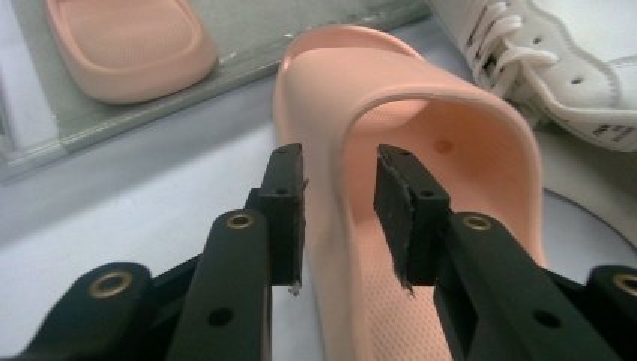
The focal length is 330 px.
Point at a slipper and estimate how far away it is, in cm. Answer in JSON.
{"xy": [135, 45], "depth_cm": 19.0}
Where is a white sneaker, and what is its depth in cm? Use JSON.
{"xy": [549, 50], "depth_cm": 14.7}
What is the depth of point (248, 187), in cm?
18.0
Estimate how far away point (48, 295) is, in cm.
14.3
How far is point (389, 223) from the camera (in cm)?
9.4
